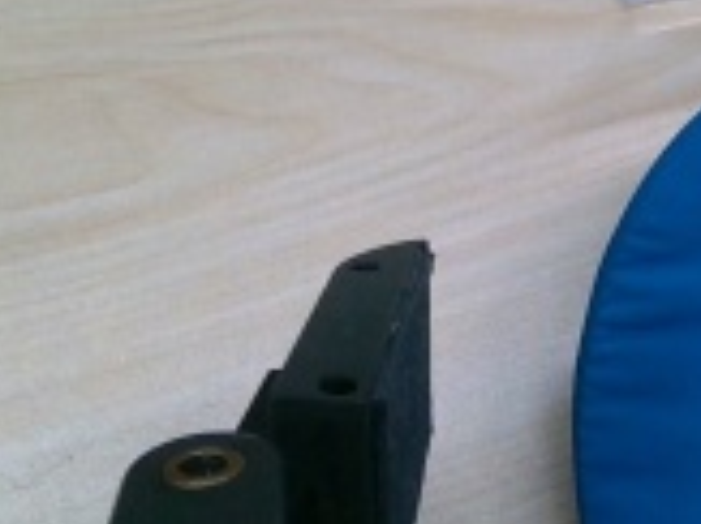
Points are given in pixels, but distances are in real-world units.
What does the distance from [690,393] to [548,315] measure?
3.0 centimetres

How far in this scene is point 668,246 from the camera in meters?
0.150

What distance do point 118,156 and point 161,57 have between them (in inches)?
1.00

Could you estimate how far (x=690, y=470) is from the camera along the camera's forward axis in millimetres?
132

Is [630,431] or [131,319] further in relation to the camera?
[131,319]

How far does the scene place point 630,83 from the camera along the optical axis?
0.630ft

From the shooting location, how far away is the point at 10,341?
0.517 feet

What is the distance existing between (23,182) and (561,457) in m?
0.104

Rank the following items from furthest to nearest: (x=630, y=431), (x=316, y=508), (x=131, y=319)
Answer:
1. (x=131, y=319)
2. (x=630, y=431)
3. (x=316, y=508)

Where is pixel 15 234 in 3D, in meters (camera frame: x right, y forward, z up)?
(-0.054, 0.169, 0.004)

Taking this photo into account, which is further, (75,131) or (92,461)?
(75,131)

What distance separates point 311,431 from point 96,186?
0.107 m

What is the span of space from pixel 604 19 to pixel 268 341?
106 millimetres

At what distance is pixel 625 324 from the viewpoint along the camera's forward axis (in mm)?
143

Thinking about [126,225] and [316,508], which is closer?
[316,508]

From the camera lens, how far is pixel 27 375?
15.4cm

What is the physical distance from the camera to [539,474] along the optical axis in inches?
5.63

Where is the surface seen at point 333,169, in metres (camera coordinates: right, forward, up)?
(-0.002, 0.178, 0.017)

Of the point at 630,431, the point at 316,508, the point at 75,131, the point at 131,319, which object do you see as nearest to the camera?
the point at 316,508

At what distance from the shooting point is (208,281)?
0.164 m

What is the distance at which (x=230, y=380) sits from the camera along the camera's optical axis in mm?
153

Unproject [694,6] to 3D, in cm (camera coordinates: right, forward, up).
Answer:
(7.8, 20.6, 5.9)

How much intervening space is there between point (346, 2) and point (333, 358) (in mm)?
133
